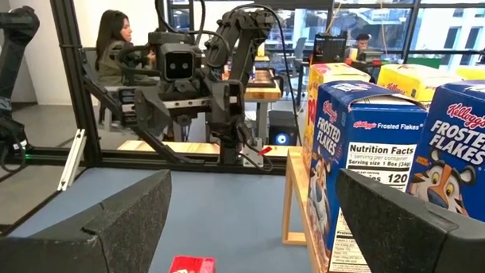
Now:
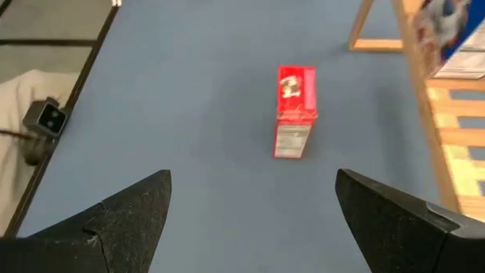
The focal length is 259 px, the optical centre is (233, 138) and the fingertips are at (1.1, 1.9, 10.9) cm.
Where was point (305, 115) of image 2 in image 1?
out of view
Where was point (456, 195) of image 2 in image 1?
out of view
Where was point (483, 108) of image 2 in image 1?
out of view
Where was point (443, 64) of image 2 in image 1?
[330, 255]
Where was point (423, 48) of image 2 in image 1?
[314, 236]
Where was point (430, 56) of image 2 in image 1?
[319, 244]
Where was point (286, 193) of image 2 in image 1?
out of view
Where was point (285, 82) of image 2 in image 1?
out of view
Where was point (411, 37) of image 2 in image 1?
[308, 227]
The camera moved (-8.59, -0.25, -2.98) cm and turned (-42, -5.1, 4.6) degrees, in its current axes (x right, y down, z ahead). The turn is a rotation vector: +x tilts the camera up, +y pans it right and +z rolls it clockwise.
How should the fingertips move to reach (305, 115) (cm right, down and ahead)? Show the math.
Match in image 1: out of view, so can't triangulate
Depth: about 27.2 cm
Right of the camera = (x - centre x) * depth / focal length = (305 - 233) * 27.2 / 259 = 7.6 cm
Down from the camera = (y - centre y) * depth / focal length = (115 - 138) * 27.2 / 259 = -2.4 cm
From the fingertips = (right, down, depth) - fingertips = (7.6, -2.4, 27.2) - (1.1, 1.9, 10.9) = (6.5, -4.3, 16.3) cm
Would the fingertips close on that exact spot? no
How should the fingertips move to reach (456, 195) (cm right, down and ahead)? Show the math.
Match in image 1: out of view, so can't triangulate
Depth: about 18.1 cm
Right of the camera: about 15.8 cm
Down from the camera: about 4.0 cm
From the fingertips = (right, down, depth) - fingertips = (15.8, 4.0, 18.1) - (1.1, 1.9, 10.9) = (14.7, 2.1, 7.2) cm
Would the fingertips close on that exact spot? no
